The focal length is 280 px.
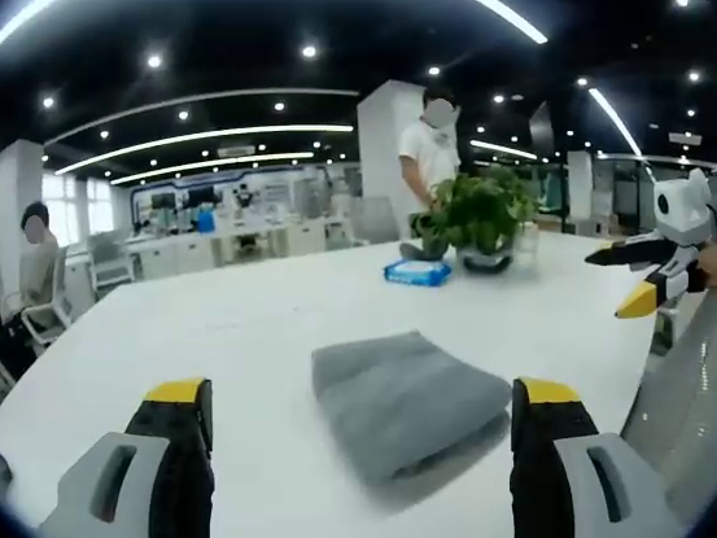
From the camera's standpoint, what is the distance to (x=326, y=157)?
585.1 centimetres

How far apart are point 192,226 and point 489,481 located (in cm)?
567.7

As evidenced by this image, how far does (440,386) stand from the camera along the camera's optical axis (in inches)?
10.18

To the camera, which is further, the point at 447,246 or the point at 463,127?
the point at 463,127

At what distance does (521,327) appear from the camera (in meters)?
0.42

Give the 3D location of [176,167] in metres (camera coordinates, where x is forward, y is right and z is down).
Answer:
(4.767, -3.966, -2.204)

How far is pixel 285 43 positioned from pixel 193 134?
267.0 centimetres

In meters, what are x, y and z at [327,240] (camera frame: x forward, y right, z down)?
(3.194, -0.363, -0.333)

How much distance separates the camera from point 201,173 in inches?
199.33

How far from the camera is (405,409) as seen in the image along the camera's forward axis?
23.4cm

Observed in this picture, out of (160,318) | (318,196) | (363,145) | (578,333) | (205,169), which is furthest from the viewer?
(205,169)

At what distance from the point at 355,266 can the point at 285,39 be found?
10.083ft

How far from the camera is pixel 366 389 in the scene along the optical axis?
0.27 metres

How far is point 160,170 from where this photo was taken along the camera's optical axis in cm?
460.2

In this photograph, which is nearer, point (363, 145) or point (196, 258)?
point (196, 258)

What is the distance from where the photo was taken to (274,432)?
9.84 inches

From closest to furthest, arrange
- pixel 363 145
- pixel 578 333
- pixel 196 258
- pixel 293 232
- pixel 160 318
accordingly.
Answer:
pixel 578 333 → pixel 160 318 → pixel 196 258 → pixel 293 232 → pixel 363 145

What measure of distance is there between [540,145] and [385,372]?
2346 millimetres

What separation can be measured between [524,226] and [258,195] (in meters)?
5.64

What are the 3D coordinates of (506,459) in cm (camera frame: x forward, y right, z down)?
(18.3, 13.8, 17.8)

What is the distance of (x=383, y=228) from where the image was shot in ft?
8.56

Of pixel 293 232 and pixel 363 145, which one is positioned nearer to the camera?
pixel 293 232

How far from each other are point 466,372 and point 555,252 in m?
1.03
